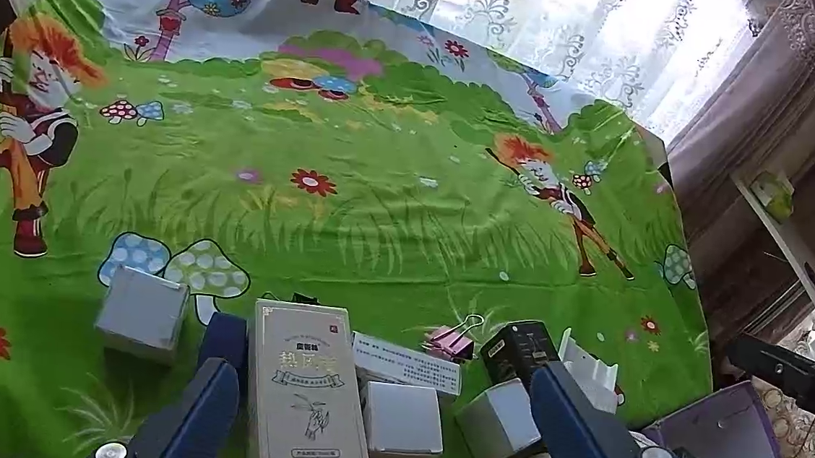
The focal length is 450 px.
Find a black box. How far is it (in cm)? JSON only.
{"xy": [517, 350], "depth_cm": 28.9}
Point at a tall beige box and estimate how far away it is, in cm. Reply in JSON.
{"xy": [308, 393], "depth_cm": 20.0}
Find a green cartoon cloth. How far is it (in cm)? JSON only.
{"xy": [317, 206], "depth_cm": 36.3}
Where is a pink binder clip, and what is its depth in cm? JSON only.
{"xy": [451, 343], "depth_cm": 29.2}
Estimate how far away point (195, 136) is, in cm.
36.4
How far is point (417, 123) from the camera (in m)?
0.526
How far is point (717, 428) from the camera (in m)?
0.478
